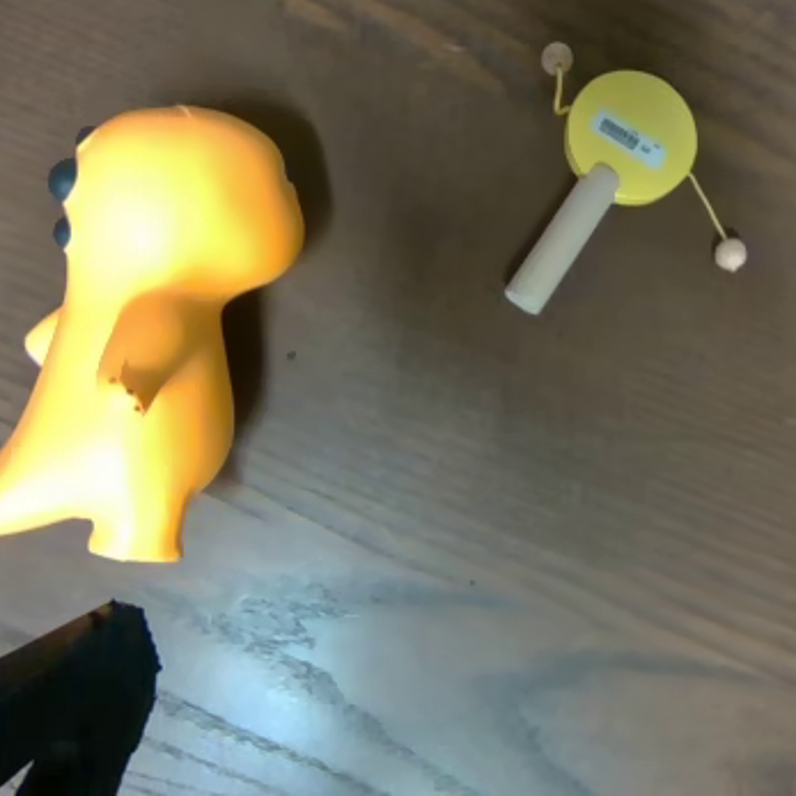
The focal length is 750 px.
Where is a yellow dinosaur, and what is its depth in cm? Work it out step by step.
Pixel: (180, 200)
Opposite edges: (43, 525), (231, 118)
Span in pixels = √((231 - 43)² + (525 - 118)²) = 448 px
Actual span ≈ 13.1 cm
Distance from the camera = focal length · actual span / span in pixels = 750 · 13.1 / 448 = 21.9 cm
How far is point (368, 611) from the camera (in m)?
0.27
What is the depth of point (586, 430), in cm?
28.3
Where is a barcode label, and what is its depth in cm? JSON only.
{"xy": [609, 127], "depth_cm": 27.4}
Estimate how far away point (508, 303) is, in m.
0.28
